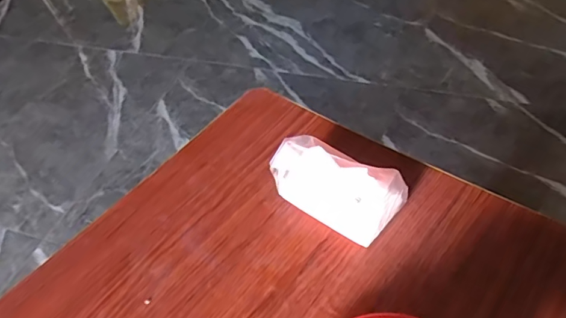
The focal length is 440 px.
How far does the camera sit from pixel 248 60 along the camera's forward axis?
6.158 feet

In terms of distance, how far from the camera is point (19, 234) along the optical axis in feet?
4.62

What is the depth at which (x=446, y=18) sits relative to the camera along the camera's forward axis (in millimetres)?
2005

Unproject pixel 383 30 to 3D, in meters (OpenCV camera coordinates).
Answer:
(0.447, -0.570, 1.970)

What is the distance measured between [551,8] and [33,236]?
7.906ft

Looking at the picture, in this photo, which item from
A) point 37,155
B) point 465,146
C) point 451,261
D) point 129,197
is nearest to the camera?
point 451,261

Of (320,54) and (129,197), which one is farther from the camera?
(320,54)

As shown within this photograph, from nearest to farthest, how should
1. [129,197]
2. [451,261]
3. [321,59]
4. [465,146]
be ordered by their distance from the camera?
[451,261] → [129,197] → [465,146] → [321,59]

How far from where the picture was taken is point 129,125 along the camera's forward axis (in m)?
1.67

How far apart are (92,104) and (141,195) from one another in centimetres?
125.6

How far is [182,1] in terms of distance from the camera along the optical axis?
7.911ft

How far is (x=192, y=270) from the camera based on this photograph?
0.60 meters

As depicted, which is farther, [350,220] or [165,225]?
[165,225]

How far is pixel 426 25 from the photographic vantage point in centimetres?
197.0

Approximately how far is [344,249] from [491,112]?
1.09 m

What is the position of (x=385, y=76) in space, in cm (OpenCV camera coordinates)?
(39.4, -31.8, 168.7)

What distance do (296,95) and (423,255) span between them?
1180 millimetres

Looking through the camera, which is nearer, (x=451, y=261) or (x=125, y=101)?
(x=451, y=261)

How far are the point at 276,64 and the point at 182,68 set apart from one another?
37.9 centimetres

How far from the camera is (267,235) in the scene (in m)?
0.61

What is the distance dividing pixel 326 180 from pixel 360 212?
6.1cm

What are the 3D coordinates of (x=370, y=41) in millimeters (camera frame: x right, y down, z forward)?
(375, -504, 1906)

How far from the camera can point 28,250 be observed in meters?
1.35
